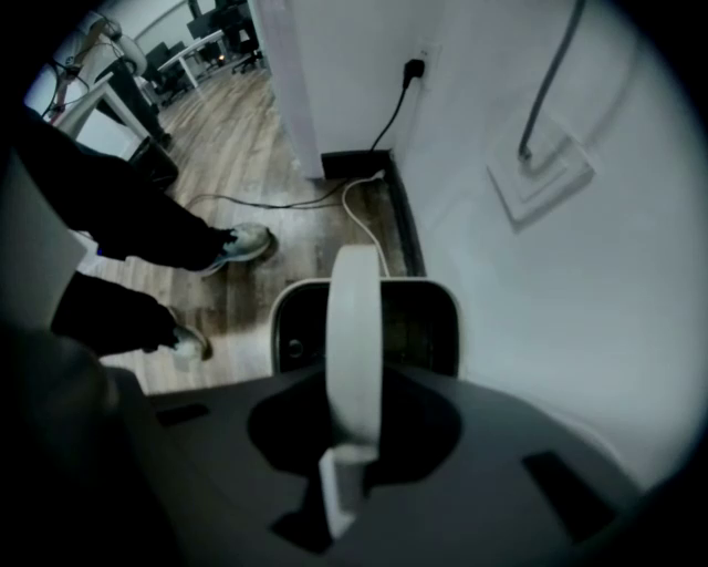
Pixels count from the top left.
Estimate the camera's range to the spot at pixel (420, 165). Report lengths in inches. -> It's roughly 11.3 in from the lens.
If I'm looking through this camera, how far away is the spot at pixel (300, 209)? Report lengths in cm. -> The depth is 47.3 cm.
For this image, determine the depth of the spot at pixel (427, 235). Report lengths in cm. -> Estimated at 31.7 cm.
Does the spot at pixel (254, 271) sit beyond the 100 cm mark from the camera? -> nope
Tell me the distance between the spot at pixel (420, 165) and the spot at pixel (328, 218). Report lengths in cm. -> Approximately 28.4 cm.
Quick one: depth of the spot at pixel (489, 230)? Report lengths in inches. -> I'd say 6.1 in.
